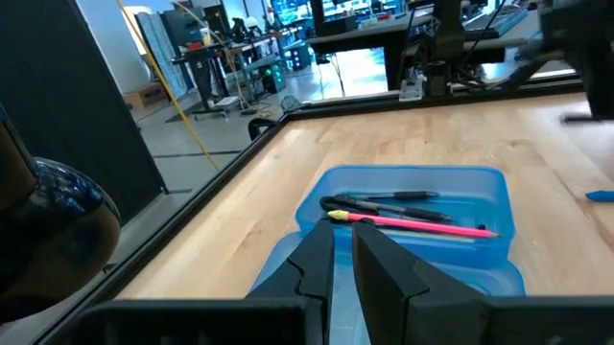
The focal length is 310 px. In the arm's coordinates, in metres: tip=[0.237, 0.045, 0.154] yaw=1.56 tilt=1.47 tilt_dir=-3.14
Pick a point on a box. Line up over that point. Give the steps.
Box: at (480, 182)
Where the gripper would land: below the picture
Gap right in the picture ≈ 0.171 m
Gap up in the picture ≈ 0.240 m
Picture right, in the arm's axes = (cos(yaw), sin(yaw)) = (cos(1.56), sin(1.56)) = (0.011, 1.000)
Picture up, in the arm's axes = (-sin(yaw), cos(yaw)) = (-1.000, 0.011)
Move = gap right · picture right + gap up · picture up = 0.171 · (0.011, 1.000) + 0.240 · (-1.000, 0.011) = (-0.238, 0.174) m
Goal = tip + move = (0.237, 0.045) + (-0.238, 0.174) = (-0.001, 0.219) m
Length of the move = √((-0.238)² + 0.174²) = 0.295 m
Lined up before moving (within 0.02 m)? 0.295 ≥ 0.02, so no
